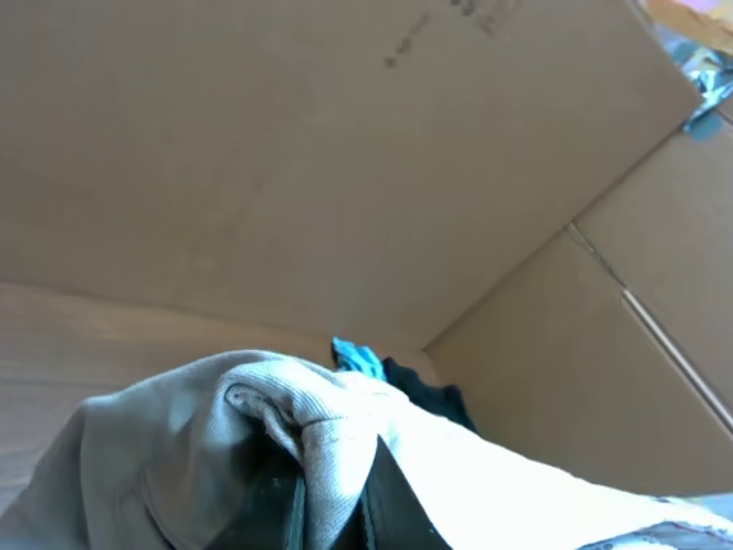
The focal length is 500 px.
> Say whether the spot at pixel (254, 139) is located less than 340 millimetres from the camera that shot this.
No.
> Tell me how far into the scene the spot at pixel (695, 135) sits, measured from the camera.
Approx. 921 millimetres.
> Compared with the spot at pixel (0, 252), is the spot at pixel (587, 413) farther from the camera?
Yes.
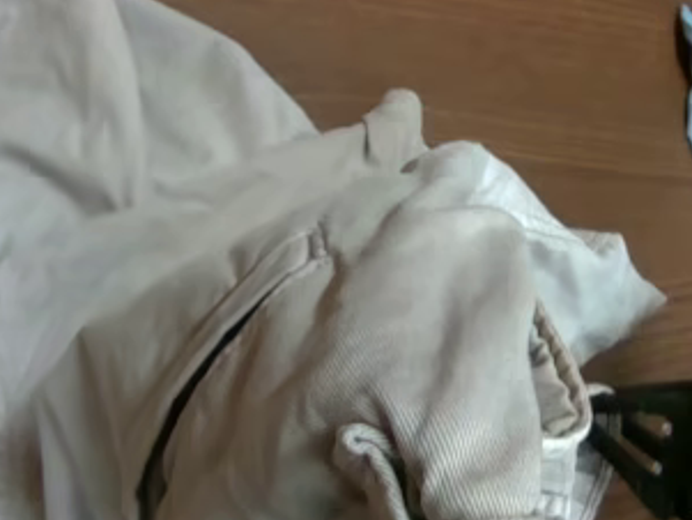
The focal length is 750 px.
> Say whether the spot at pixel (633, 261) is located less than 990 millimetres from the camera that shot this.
Yes.
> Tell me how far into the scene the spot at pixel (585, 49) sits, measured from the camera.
Approx. 554 millimetres.
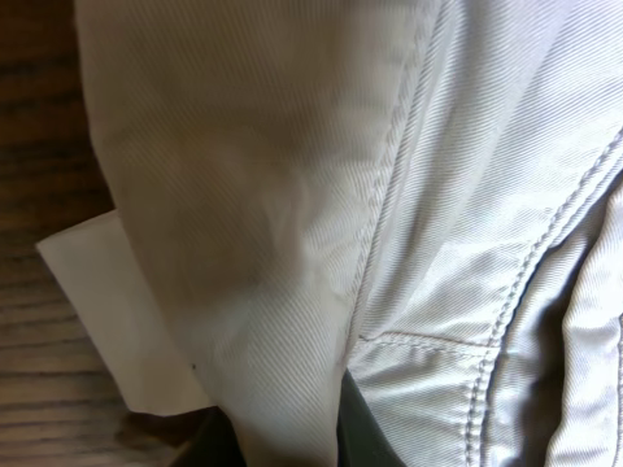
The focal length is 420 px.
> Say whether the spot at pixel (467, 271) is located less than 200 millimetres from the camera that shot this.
Yes.
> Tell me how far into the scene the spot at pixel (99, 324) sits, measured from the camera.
Approx. 90 millimetres.
